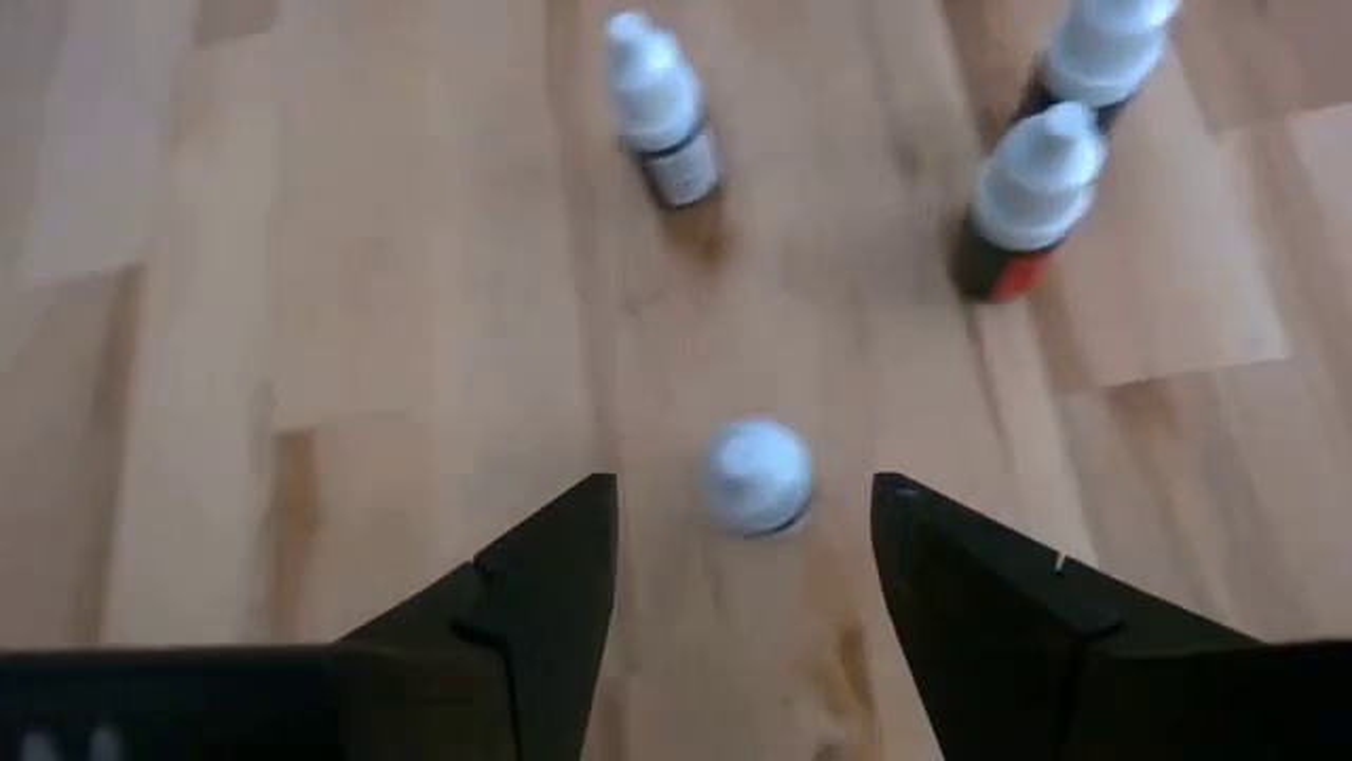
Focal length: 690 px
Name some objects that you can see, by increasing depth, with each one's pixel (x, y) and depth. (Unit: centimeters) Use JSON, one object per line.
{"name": "white bottle cap", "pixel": [759, 474], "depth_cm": 9.5}
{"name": "white bottle cap", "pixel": [1040, 178], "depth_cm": 10.4}
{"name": "white bottle cap", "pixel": [1103, 51], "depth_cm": 11.4}
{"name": "small white-capped bottle", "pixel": [655, 94], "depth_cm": 12.5}
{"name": "white bottle cap", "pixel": [655, 96], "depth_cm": 12.6}

